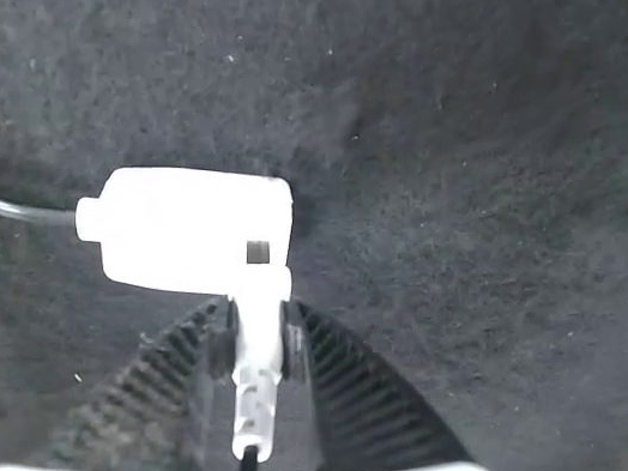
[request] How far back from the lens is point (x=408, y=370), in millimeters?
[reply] 199
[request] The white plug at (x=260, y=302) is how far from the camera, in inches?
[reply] 4.9
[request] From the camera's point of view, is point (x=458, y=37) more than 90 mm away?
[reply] yes
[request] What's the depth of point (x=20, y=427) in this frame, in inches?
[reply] 8.4
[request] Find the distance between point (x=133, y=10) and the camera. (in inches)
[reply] 4.8
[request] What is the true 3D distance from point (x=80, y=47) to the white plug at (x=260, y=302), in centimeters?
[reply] 7.3
